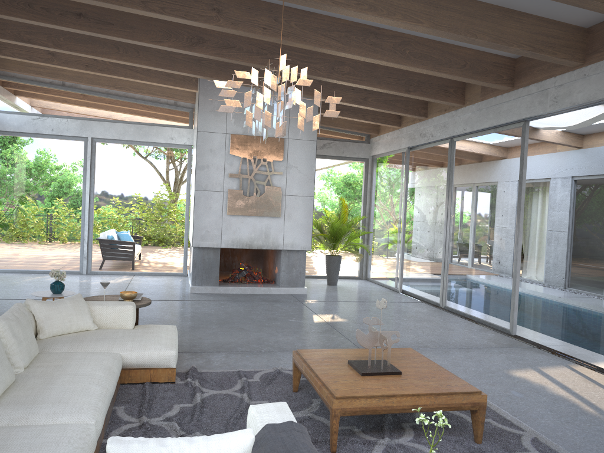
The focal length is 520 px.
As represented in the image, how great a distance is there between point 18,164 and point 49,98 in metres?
1.38

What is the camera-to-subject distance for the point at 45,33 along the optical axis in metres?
7.47

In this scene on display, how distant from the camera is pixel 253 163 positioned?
8.81 m

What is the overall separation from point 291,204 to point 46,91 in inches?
208

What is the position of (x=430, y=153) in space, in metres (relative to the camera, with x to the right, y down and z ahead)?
(2.23, -1.28, 9.09)

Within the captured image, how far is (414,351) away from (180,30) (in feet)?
16.4

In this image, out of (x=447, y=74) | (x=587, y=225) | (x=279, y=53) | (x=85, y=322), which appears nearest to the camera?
(x=85, y=322)

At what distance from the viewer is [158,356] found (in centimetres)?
420

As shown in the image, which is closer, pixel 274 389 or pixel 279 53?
pixel 274 389

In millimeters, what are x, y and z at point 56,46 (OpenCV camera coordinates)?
(-3526, -2586, 7507)

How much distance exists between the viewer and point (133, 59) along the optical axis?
305 inches

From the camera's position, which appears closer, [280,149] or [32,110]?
[280,149]

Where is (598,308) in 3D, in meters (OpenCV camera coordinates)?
(5.29, 1.47, 9.34)

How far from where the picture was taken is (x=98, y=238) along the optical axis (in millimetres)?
10346

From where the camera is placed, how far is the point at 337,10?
16.0 feet

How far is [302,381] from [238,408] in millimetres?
843

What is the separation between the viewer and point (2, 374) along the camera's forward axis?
9.82 ft

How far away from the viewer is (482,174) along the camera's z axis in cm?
750

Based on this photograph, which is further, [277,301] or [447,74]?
[277,301]

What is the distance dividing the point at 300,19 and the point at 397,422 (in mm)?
4411

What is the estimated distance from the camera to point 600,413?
4086mm

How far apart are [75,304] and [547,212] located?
10931 mm

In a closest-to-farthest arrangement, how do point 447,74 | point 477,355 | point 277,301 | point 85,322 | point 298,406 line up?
point 298,406 → point 85,322 → point 477,355 → point 447,74 → point 277,301
